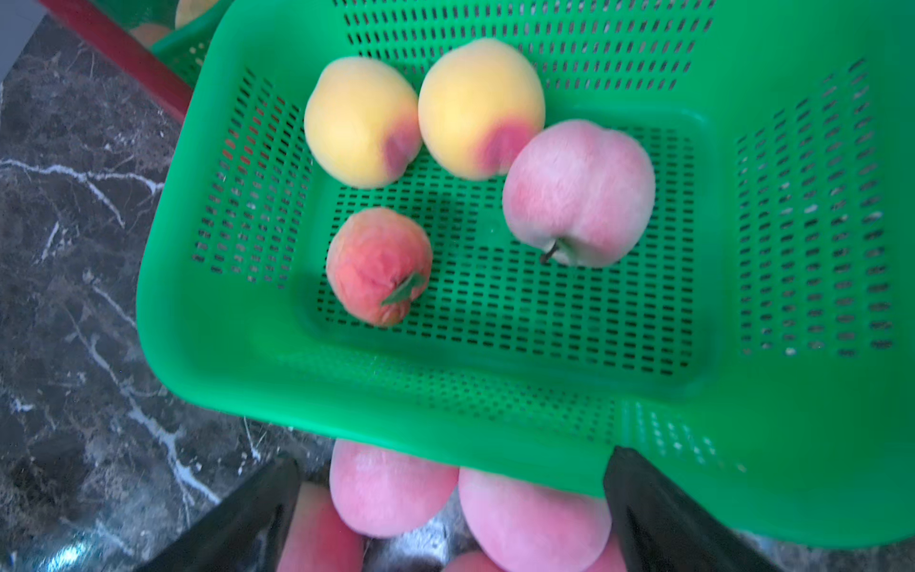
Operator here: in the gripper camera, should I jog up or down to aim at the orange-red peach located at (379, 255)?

up

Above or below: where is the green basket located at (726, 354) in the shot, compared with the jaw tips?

above

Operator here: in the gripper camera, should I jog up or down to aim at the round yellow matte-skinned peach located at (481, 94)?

up

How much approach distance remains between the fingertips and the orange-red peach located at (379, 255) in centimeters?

10.9

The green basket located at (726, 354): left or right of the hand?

right

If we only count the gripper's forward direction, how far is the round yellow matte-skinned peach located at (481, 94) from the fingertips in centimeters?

15.2

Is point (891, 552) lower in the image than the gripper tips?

yes

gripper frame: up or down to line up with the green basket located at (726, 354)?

down

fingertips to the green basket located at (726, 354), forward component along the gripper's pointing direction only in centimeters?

9.8

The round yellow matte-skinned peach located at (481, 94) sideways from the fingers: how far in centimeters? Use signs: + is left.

-1.3

